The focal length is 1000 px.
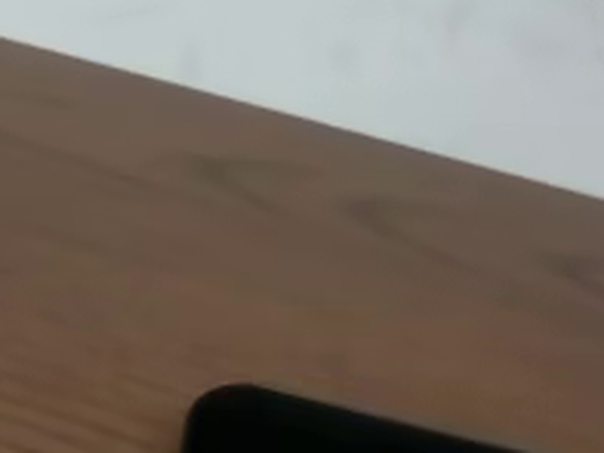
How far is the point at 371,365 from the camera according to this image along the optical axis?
1.376 feet

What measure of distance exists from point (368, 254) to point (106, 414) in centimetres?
18.7

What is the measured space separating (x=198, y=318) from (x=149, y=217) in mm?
79

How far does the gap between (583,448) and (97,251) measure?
0.217 m

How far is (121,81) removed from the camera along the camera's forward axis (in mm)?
590

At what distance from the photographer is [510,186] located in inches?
24.20

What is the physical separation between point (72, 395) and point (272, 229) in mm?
167

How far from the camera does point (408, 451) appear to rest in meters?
0.335

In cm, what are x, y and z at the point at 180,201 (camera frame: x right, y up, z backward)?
(-6.1, 1.2, -49.0)

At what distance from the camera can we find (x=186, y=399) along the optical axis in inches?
14.49

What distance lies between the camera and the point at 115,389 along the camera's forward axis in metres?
0.360

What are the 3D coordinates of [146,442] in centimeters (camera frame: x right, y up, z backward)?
(-5.4, -7.5, -34.3)

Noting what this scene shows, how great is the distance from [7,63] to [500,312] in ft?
1.017

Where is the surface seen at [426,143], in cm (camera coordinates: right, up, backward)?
(7.4, 5.0, -62.3)

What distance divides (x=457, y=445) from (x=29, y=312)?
169 millimetres

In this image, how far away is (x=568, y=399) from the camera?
0.441m

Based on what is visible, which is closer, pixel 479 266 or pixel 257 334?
pixel 257 334

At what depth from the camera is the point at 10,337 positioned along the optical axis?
1.205 ft

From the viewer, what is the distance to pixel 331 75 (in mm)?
604
